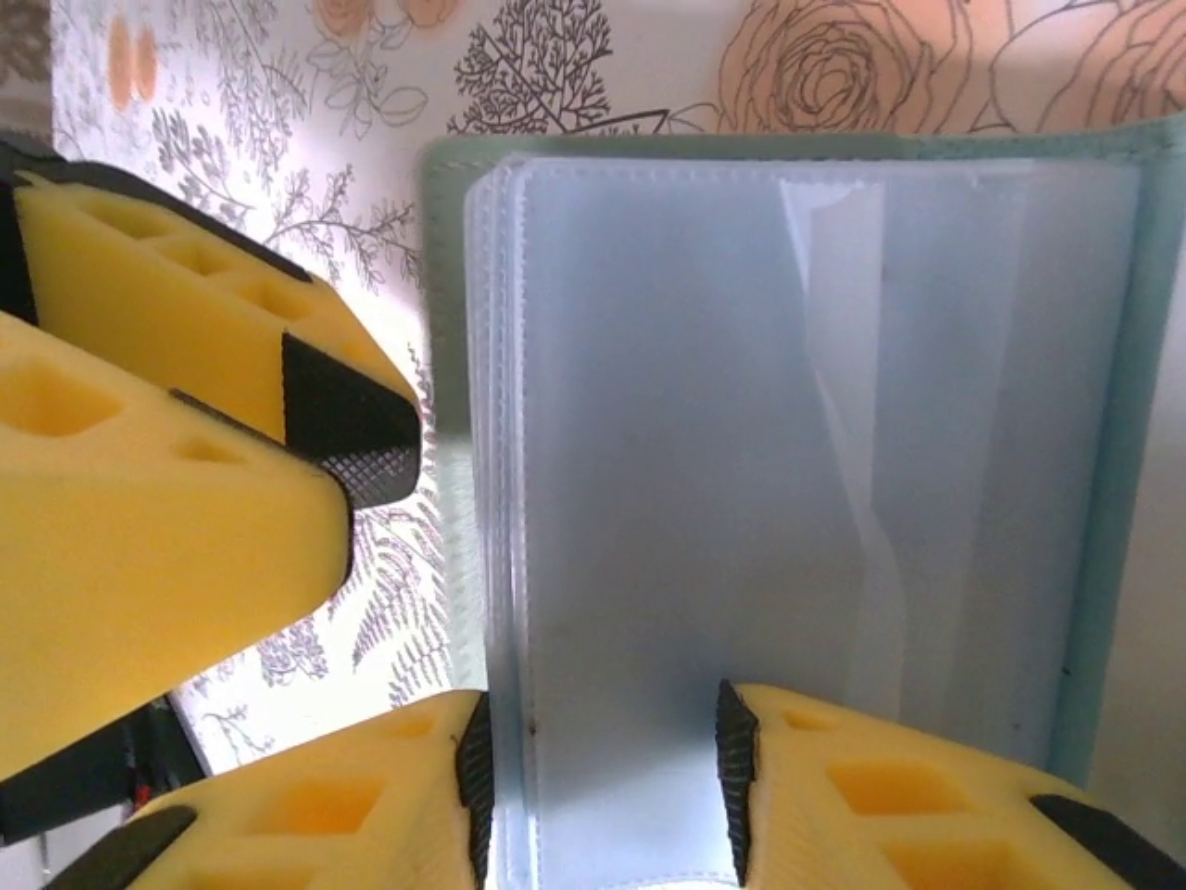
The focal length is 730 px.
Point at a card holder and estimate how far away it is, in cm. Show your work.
Location: (788, 399)
Opposite edges: (479, 523), (1085, 525)
Size in pixels = sqrt((1085 - 479)^2 + (525 - 523)^2) = 606 px
Actual size: about 7.1 cm
Depth = focal length * actual size / size in pixels = 730 * 7.1 / 606 = 8.6 cm
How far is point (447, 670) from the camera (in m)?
0.177
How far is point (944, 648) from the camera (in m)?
0.089
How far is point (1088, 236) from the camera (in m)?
0.076
